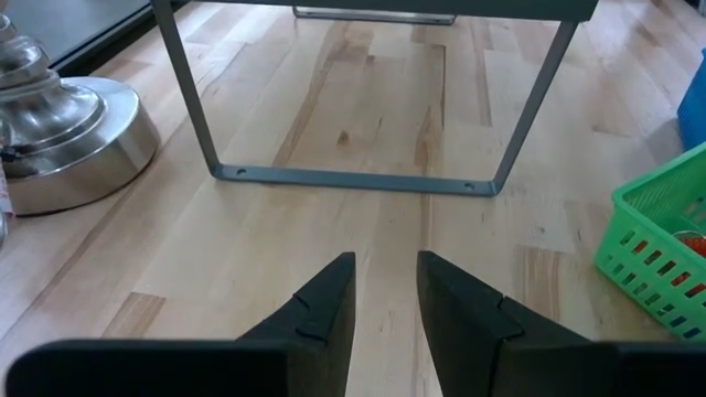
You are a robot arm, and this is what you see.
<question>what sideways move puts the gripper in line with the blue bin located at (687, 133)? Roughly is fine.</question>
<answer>Right: 27 centimetres.</answer>
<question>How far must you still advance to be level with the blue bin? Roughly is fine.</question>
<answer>21 centimetres.</answer>
